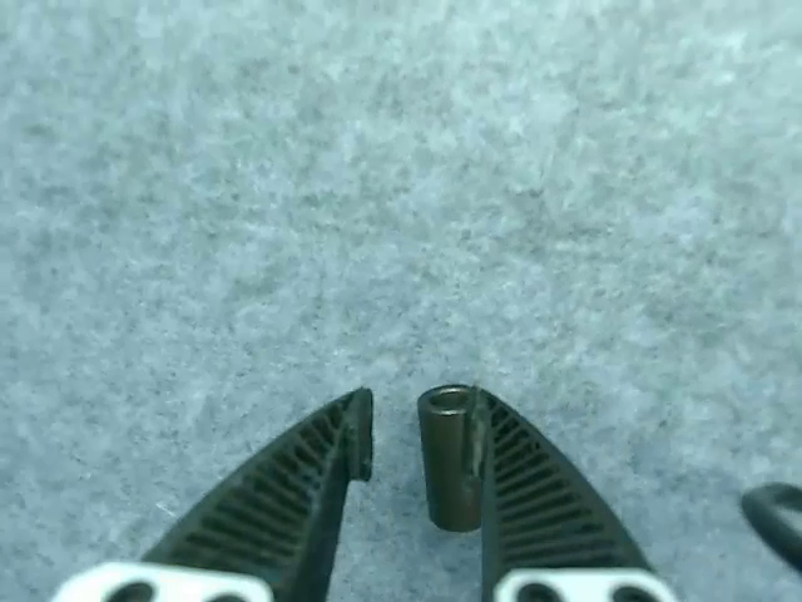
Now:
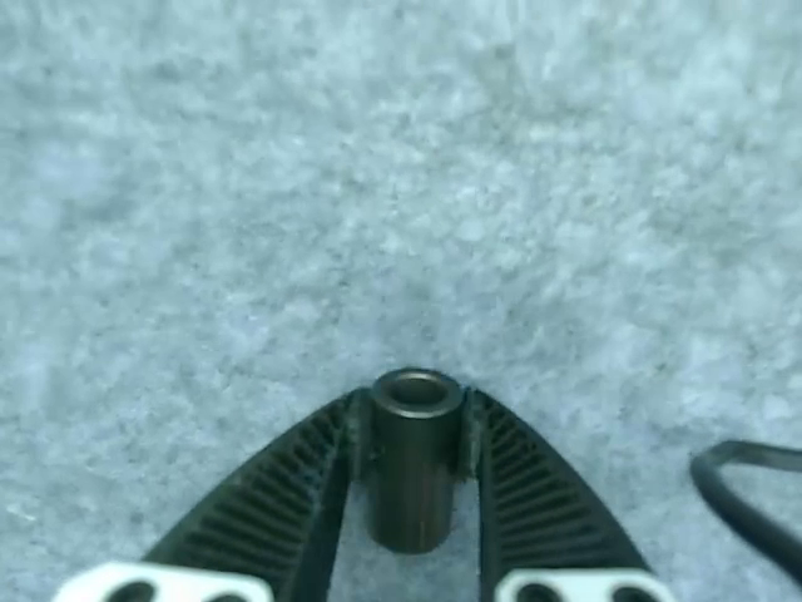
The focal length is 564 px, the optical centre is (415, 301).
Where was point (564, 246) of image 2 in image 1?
[580, 326]
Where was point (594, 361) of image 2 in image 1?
[608, 416]
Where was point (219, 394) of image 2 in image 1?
hidden
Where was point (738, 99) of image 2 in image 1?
[707, 227]
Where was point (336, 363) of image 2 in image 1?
[409, 405]
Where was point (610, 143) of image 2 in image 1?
[613, 254]
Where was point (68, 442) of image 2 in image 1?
[208, 454]
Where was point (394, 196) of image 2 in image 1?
[457, 285]
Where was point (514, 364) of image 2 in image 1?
[544, 414]
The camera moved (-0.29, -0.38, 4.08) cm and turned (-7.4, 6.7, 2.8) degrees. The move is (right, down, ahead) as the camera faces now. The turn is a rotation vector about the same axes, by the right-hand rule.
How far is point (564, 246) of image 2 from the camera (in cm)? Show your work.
Same point in image 1: (580, 326)
Lens distortion: small
Without the rotation = (580, 326) rotated by (7.4, -6.7, -2.8) degrees = (510, 247)
Parallax in x = 510 - 564 = -54 px
Pixels from centre = 510 - 415 = 95 px
Depth = (focal length · move right - pixels from centre · move ahead) / parallax = (564 · (-0.29) - 95 · 4.08) / (-54) = (-163.56 - 387.6) / (-54) = -551.16 / (-54) = 10.2 cm
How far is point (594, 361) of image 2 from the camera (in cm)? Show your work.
Same point in image 1: (608, 416)
Lens distortion: small
Without the rotation = (608, 416) rotated by (7.4, -6.7, -2.8) degrees = (538, 332)
Parallax in x = 538 - 594 = -56 px
Pixels from centre = 538 - 415 = 123 px
Depth = (focal length · move right - pixels from centre · move ahead) / parallax = (564 · (-0.29) - 123 · 4.08) / (-56) = (-163.56 - 501.84) / (-56) = -665.4 / (-56) = 11.9 cm
